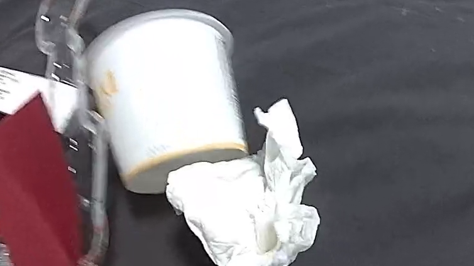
If the centre marker had to be moved to sit on the white paper cup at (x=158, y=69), should the marker go right or left?
=> left
Is it false that the white paper cup sits right of the photo's centre?
=> yes
